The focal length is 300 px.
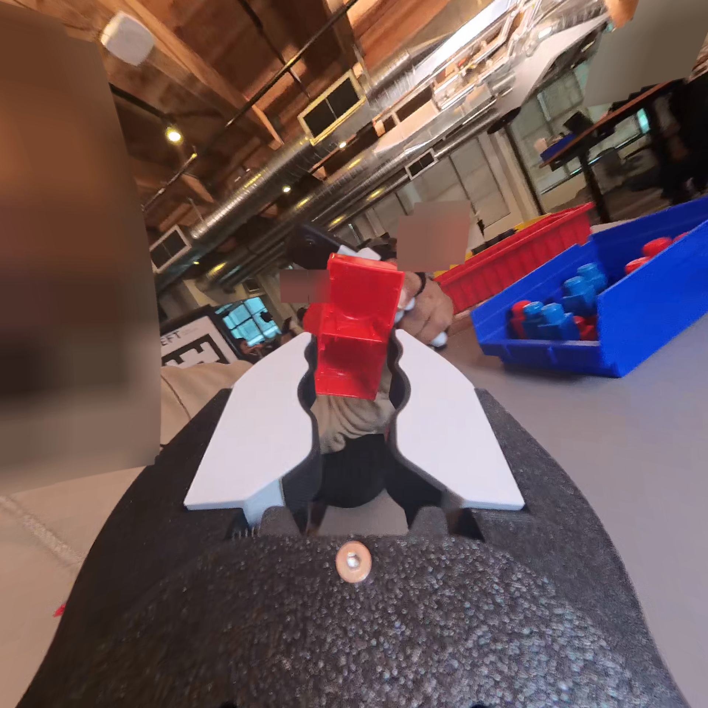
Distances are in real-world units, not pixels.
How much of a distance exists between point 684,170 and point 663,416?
3576mm

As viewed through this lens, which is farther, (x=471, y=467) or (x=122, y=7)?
(x=122, y=7)

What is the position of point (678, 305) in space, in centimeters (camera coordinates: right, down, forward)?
(35.7, -5.3, 32.7)

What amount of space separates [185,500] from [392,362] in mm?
86

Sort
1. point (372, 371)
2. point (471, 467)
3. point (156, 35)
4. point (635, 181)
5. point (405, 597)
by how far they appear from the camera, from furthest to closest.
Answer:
point (635, 181)
point (156, 35)
point (372, 371)
point (471, 467)
point (405, 597)

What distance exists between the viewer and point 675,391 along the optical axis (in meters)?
0.273

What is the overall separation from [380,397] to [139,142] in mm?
4228

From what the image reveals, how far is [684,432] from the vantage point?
0.773ft

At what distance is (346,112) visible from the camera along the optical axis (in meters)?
3.070

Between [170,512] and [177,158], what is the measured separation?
4.696 meters

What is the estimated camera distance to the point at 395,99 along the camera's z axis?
10.705ft

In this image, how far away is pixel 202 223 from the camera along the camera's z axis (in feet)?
12.641

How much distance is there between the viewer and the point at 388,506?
13.25 inches

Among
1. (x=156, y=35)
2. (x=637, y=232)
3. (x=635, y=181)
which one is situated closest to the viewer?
(x=637, y=232)

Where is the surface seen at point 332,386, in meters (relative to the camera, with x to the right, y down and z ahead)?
(-0.011, 0.016, 0.144)

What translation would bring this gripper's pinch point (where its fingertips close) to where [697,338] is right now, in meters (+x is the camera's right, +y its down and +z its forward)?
(0.368, -0.008, 0.174)

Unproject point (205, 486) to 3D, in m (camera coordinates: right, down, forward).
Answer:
(-0.033, 0.029, 0.065)

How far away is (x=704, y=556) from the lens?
167mm

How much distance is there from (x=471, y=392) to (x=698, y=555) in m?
0.204

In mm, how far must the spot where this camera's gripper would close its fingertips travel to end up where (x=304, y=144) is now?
3971

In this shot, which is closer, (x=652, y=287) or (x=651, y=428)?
(x=651, y=428)

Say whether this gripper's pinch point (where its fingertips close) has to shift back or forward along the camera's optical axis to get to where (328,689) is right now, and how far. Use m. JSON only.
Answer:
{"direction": "back", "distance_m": 0.107}

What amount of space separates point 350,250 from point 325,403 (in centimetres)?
27.2

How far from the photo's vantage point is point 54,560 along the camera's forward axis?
7.85 inches

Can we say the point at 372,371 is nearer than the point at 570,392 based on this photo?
Yes

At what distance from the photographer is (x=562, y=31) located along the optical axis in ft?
12.898

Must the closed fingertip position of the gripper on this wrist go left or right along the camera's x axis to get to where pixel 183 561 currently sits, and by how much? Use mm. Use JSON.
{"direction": "left", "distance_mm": 30}
